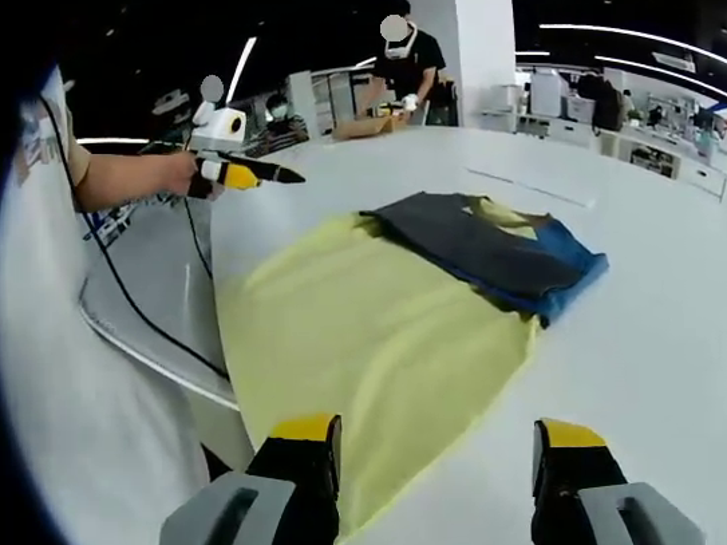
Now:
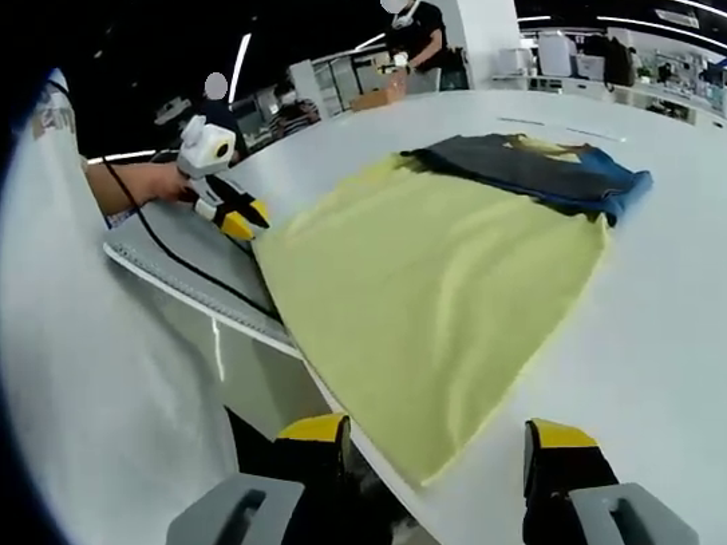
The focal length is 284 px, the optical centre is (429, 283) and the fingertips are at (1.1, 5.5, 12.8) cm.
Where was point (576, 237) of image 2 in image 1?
[504, 340]
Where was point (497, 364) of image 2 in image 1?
[395, 469]
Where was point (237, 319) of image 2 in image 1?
[192, 381]
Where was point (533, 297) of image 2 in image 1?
[444, 405]
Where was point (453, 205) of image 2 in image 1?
[397, 283]
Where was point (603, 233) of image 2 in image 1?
[530, 339]
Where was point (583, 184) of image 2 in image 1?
[526, 275]
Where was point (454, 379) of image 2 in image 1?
[356, 477]
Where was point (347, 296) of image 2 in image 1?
[284, 374]
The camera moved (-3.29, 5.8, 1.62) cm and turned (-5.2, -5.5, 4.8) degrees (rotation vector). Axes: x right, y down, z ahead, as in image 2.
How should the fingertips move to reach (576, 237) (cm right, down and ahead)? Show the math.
In image 1: (504, 340)
Lens distortion: too large to triangulate
Depth by eye ~ 20.6 cm
Right of the camera ~ 11.8 cm
Down from the camera ~ -3.7 cm
Offset = (right, down, depth) - fingertips = (11.8, -3.7, 20.6) - (1.1, 5.5, 12.8) = (10.7, -9.2, 7.8) cm
Between the fingers? no
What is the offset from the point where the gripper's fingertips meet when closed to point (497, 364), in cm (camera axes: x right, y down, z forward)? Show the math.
In image 1: (395, 469)
Lens distortion: too large to triangulate
Depth by eye ~ 14.3 cm
Right of the camera ~ 3.6 cm
Down from the camera ~ 4.3 cm
Offset = (right, down, depth) - fingertips = (3.6, 4.3, 14.3) - (1.1, 5.5, 12.8) = (2.5, -1.2, 1.5) cm
Between the fingers? no
